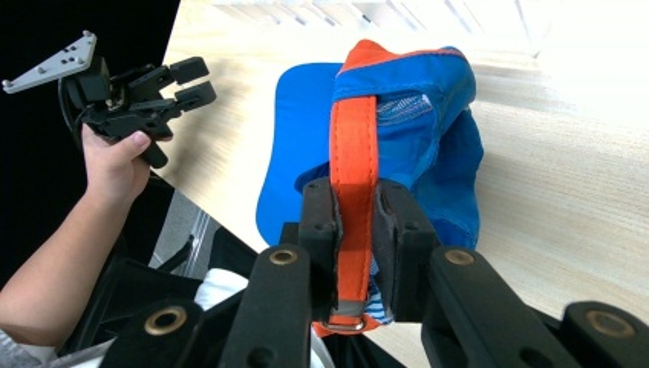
measured depth of the orange back strap seen at (354, 152) ... 0.11 meters
sensor-to-point (155, 82) distance ... 0.38 meters
point (75, 23) z distance from camera ... 0.93 meters
sensor-to-point (144, 246) distance ... 1.40 meters
distance between the orange back strap seen at (354, 152) and point (155, 82) ... 0.36 meters
point (481, 282) depth value ... 0.06 meters
depth at point (104, 192) ... 0.38 meters
